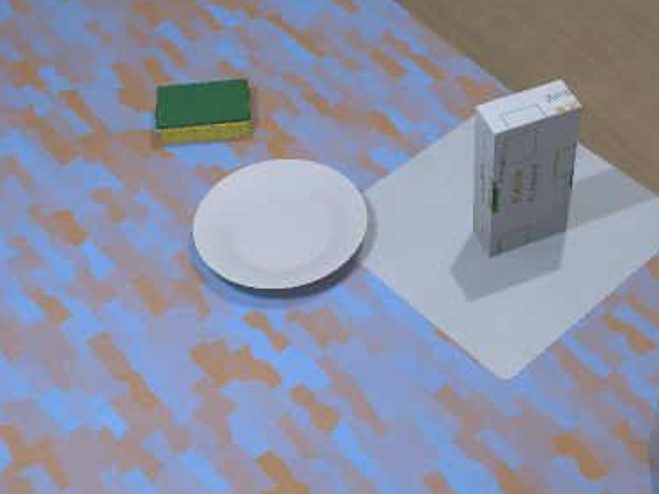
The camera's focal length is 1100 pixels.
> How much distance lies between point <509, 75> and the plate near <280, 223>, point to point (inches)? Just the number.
50.6
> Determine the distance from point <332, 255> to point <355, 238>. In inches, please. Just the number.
1.1
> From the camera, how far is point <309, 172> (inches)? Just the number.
45.4
